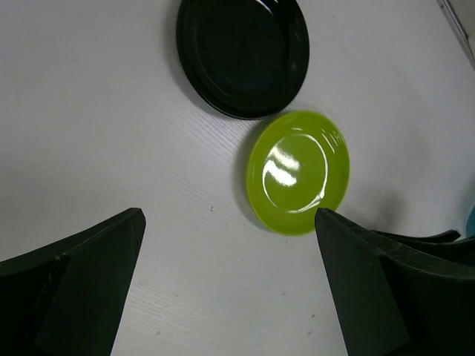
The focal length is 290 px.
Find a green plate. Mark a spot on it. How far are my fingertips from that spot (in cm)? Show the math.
Where the fingertips would meet: pixel (228, 213), depth ≈ 14.9 cm
Green plate: pixel (298, 172), depth ≈ 35.9 cm
Ahead = object depth - fingertip depth = 35.9 - 14.9 = 21.0 cm
Right of the fingertips ≈ 7.9 cm
Down from the fingertips ≈ -2.8 cm
Straight-line distance = √(ahead² + right² + down²) = √(21.0² + 7.9² + (-2.8)²) = 22.6 cm
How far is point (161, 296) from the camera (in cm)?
31.1
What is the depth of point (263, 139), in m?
0.32
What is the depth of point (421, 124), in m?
0.45
